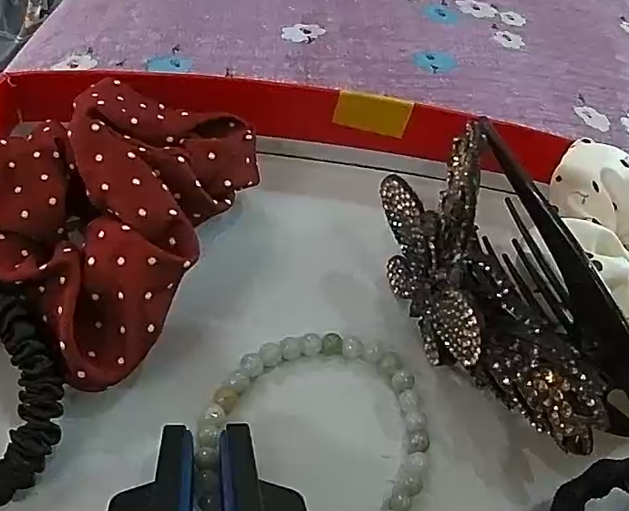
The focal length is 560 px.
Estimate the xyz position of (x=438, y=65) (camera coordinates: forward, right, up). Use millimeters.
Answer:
(258, 63, 92)

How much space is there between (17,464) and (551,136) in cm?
19.1

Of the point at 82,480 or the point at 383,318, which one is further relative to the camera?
the point at 383,318

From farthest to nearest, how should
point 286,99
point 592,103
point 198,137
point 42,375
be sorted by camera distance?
point 592,103 > point 286,99 > point 198,137 > point 42,375

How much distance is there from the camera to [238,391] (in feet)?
0.44

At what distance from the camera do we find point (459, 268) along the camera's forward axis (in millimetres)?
127

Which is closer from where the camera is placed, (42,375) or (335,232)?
(42,375)

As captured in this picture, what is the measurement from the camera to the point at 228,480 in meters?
0.10

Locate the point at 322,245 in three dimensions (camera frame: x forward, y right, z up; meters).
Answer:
(0.167, 0.002, 0.003)

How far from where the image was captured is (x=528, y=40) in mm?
291

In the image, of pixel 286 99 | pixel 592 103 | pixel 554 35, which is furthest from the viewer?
pixel 554 35

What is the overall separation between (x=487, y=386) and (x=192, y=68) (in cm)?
17.3

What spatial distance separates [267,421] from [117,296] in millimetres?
48

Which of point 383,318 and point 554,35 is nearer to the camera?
point 383,318

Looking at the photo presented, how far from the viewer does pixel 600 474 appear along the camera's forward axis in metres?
0.13

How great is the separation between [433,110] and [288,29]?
0.11 meters

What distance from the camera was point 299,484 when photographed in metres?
0.12

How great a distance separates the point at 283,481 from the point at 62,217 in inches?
3.30

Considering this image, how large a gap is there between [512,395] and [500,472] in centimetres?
2.0

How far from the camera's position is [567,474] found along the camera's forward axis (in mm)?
138

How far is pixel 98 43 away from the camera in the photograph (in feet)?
0.76

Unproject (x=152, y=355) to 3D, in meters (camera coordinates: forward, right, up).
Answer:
(0.138, -0.041, -0.026)

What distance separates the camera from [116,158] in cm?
12.8
